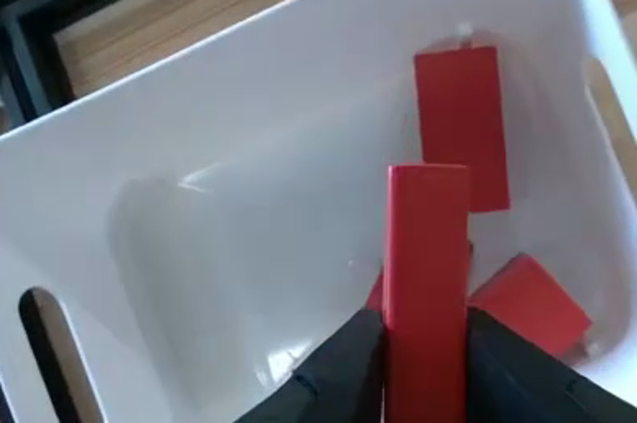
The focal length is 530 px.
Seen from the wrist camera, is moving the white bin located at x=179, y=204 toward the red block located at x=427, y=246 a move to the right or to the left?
right
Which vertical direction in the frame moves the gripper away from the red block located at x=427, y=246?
down
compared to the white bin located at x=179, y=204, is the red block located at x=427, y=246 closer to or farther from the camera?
closer
